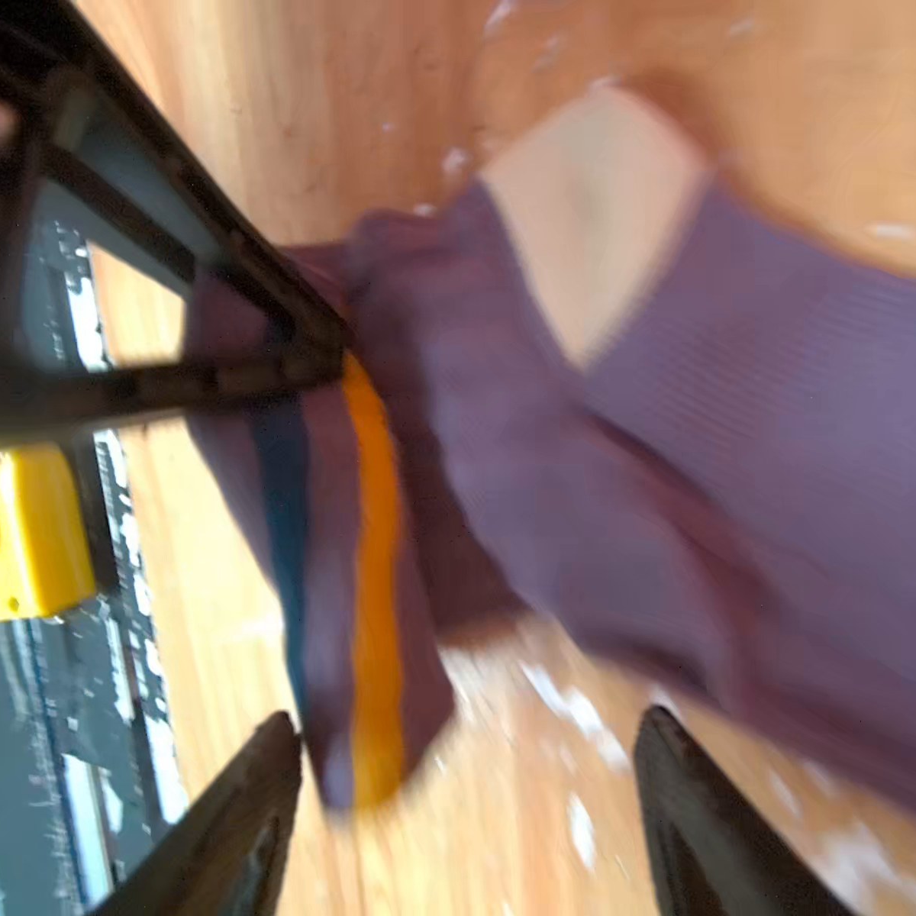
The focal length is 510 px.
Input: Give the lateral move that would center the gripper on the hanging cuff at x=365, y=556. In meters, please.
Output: left by 0.018 m
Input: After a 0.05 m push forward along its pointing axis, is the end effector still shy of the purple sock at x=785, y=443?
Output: no
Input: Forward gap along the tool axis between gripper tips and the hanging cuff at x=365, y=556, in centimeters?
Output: approx. 1.6 cm
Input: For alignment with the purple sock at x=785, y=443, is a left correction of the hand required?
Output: no
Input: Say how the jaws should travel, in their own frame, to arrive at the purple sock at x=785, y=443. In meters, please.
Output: right by 0.064 m; up by 0.042 m; forward by 0.028 m
